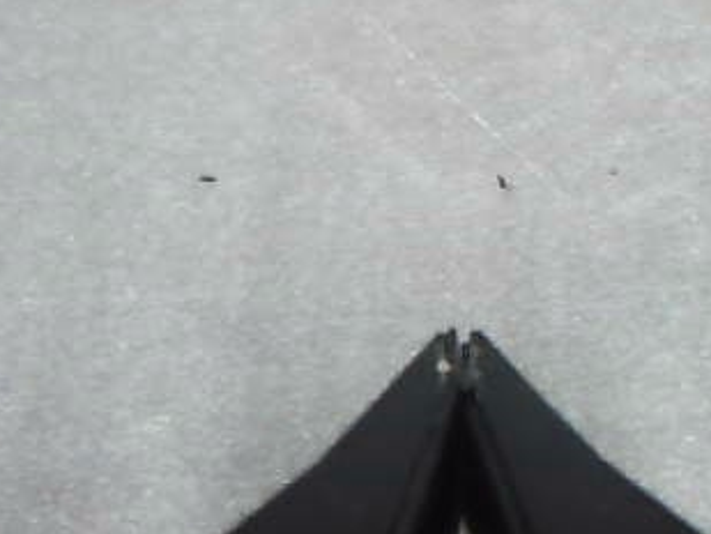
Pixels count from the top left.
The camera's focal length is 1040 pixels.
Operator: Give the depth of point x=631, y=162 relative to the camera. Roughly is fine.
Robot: 10 in
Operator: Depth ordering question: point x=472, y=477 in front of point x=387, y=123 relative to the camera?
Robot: Yes
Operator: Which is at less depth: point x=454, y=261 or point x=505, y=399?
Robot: Point x=505, y=399
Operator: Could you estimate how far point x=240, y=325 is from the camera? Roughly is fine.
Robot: 9 in
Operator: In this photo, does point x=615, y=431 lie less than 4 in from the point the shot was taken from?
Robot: No
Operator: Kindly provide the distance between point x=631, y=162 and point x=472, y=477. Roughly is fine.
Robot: 6 in
